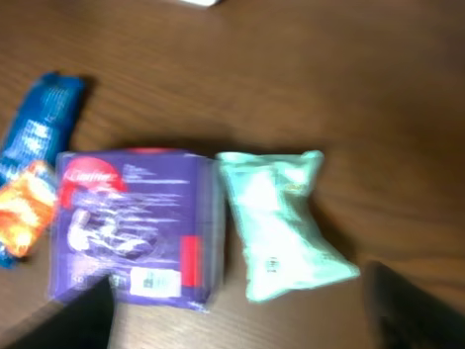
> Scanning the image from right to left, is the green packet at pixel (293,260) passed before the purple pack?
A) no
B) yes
B
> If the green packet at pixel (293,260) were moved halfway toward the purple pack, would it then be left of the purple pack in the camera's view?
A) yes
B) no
B
